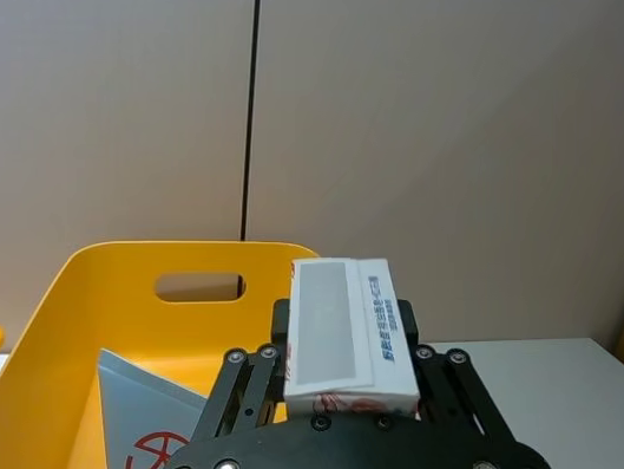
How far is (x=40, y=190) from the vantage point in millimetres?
371

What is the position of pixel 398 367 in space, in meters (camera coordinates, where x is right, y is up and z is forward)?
(0.025, -0.038, 0.133)

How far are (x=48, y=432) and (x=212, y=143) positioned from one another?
0.763ft

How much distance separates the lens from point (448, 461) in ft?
0.355

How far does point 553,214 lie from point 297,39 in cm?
30.5

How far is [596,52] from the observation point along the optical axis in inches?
15.79

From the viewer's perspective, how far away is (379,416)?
0.121 m

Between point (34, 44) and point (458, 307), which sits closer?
point (34, 44)

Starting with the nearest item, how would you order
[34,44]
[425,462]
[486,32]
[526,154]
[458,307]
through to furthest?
[425,462] < [34,44] < [486,32] < [526,154] < [458,307]

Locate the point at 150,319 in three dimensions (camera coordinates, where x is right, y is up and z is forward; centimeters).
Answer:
(-14.4, -7.6, 41.4)

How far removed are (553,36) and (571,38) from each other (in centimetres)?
1.8

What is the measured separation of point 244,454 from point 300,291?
5.9 cm

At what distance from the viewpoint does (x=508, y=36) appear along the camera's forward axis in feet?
1.258

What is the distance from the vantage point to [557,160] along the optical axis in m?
0.438

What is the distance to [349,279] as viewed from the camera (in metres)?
0.163

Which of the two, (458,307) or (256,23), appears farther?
(458,307)

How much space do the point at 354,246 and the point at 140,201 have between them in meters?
0.195

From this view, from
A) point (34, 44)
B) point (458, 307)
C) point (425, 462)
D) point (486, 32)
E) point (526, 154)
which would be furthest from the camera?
point (458, 307)

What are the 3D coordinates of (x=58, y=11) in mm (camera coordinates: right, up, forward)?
(-180, 159, 324)

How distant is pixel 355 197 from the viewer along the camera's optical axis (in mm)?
421

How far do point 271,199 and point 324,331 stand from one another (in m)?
0.274

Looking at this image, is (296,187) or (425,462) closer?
(425,462)

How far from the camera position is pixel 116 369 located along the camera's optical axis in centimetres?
16.2
